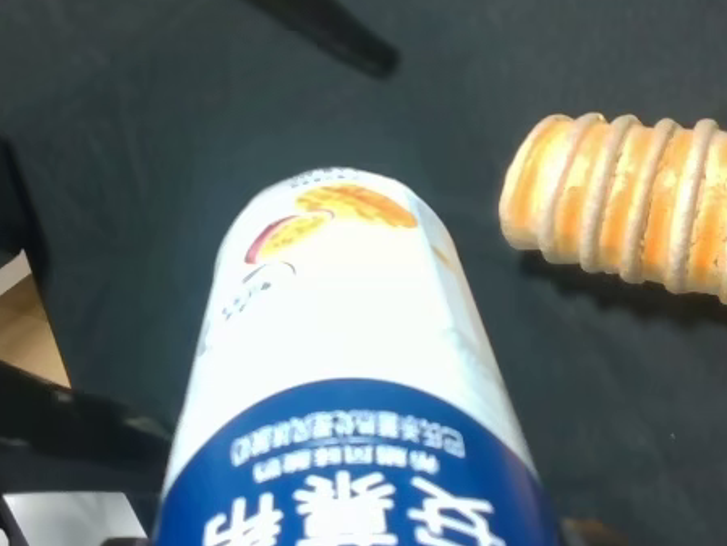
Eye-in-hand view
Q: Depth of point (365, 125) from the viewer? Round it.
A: 18 in
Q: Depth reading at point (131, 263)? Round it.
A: 19 in
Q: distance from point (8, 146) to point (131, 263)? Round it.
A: 5 in
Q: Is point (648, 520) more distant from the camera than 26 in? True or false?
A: False
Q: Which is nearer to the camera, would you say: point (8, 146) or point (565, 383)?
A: Point (565, 383)
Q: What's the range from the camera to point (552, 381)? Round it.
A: 16 in
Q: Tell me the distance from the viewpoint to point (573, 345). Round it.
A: 16 in
